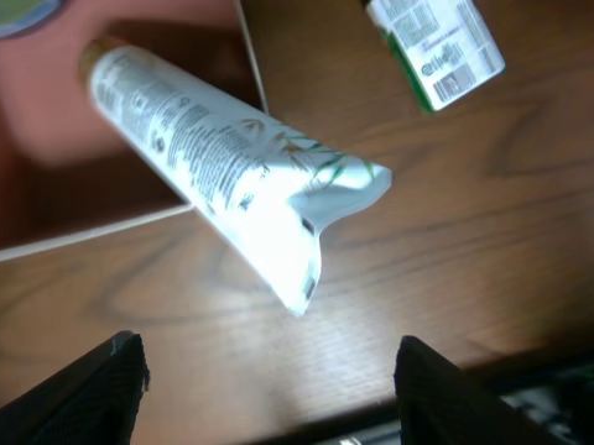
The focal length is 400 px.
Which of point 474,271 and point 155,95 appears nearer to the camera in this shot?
point 155,95

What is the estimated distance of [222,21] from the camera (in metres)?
0.277

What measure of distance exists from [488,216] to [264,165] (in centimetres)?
22.7

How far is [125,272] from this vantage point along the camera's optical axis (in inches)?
12.39

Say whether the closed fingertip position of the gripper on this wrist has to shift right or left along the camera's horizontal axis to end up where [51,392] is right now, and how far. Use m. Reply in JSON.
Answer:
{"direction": "left", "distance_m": 0.035}

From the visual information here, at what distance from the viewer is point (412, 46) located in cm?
26.6

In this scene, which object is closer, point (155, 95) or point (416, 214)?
point (155, 95)

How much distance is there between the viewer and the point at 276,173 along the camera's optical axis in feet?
0.530

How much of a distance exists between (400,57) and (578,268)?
0.734 ft

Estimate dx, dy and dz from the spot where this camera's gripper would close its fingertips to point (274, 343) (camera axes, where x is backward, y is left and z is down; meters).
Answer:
(-0.241, 0.012, 0.066)

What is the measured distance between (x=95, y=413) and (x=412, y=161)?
0.920 feet

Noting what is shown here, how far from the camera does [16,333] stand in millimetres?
320

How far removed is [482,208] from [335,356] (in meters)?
0.167

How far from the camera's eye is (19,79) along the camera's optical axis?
27.5 centimetres

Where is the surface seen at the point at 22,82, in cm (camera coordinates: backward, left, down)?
(-27.6, 20.1, -10.3)

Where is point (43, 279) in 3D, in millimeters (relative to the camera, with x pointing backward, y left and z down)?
(-311, 207, 47)

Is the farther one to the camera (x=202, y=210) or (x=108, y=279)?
(x=108, y=279)

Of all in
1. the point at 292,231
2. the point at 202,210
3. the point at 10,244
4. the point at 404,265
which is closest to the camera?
the point at 292,231

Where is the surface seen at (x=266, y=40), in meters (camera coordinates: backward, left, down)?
(-0.284, 0.022, -0.130)

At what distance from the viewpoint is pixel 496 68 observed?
0.273 metres

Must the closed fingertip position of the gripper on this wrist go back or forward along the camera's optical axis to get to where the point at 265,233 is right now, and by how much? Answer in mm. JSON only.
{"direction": "forward", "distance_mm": 67}

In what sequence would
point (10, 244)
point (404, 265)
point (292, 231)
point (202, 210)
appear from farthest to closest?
point (404, 265)
point (10, 244)
point (202, 210)
point (292, 231)

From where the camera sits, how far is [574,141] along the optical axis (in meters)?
0.314

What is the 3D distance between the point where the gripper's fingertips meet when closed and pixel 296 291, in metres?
0.063

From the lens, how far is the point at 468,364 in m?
0.351

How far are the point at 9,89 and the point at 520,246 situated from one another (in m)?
0.407

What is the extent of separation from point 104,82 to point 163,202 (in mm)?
104
